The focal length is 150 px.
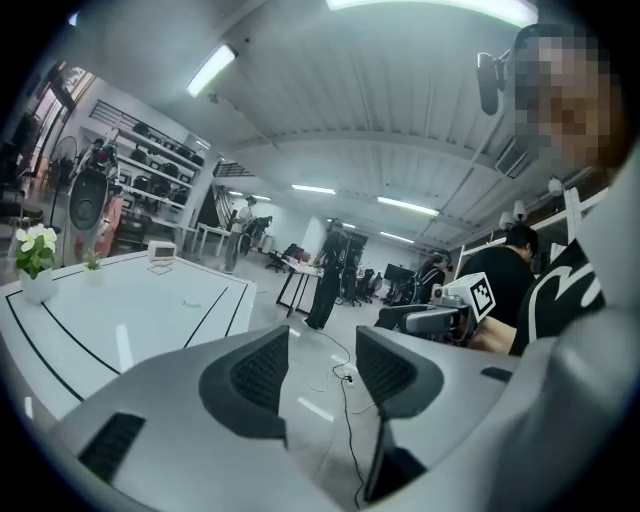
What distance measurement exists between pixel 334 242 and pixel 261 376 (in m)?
2.032

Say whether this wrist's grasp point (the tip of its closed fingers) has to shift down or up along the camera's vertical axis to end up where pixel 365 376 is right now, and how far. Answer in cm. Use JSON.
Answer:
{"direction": "down", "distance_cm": 2.1}

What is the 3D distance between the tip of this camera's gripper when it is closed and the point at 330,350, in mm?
1924

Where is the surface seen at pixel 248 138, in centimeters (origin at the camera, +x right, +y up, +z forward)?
(-159.6, 252.3, 259.2)

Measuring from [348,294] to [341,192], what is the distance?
116.49 inches

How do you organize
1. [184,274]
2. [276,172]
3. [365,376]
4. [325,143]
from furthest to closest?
1. [276,172]
2. [325,143]
3. [184,274]
4. [365,376]

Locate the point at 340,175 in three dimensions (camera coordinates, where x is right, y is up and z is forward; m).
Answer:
(0.406, 1.802, 3.169)

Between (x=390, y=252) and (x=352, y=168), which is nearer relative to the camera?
(x=352, y=168)

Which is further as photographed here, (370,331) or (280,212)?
(280,212)

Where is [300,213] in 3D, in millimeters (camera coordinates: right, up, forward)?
(-690, 1311, 4621)

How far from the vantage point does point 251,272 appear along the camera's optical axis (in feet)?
11.596

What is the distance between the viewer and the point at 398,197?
321.0 centimetres

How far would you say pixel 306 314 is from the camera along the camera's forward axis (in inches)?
97.51

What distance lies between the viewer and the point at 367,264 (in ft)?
15.654

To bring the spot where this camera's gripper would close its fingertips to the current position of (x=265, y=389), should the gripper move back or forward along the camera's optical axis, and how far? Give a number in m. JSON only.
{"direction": "back", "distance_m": 0.046}

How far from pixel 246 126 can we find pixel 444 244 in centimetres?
608.7

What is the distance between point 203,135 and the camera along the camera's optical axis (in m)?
2.468

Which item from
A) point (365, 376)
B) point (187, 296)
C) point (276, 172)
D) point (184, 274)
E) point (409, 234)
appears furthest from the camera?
point (409, 234)

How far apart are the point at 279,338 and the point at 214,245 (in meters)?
4.601

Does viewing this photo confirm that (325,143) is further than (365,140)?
Yes

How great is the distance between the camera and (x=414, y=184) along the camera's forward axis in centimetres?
251.0

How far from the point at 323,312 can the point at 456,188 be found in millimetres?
3093

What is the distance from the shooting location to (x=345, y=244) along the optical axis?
2078 mm

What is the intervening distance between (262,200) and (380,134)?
14.177ft

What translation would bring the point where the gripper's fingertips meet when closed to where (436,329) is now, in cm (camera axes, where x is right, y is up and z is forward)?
(15.8, -5.5, 6.7)

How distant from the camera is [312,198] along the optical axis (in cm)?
453.8

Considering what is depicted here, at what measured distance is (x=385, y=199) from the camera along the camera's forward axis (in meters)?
2.801
